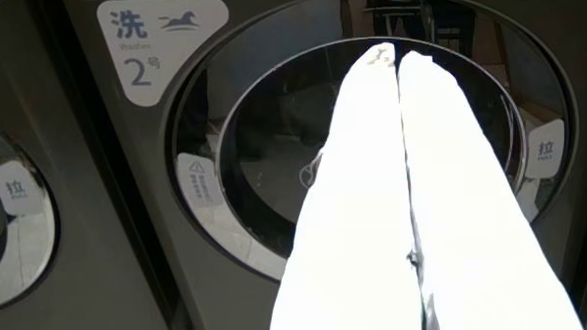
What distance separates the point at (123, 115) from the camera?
about 84.1 cm
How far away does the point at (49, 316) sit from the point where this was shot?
about 116.4 cm
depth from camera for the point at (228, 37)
about 74.1 cm
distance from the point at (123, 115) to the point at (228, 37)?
about 19.3 cm
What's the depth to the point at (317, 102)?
about 81.9 cm
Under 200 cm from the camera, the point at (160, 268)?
yes
